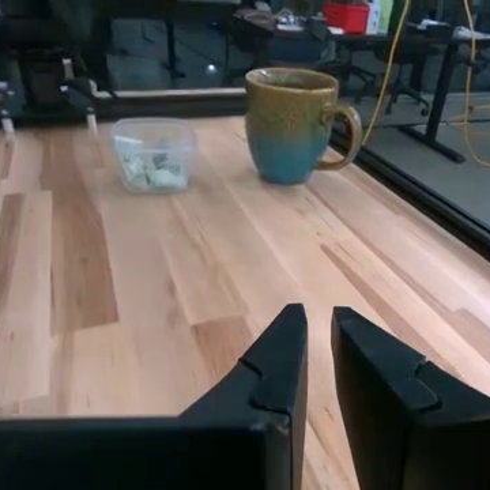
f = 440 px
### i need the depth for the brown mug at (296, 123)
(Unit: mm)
459 mm.

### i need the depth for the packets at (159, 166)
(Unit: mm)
452 mm.

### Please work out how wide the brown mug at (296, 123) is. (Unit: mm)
125 mm.

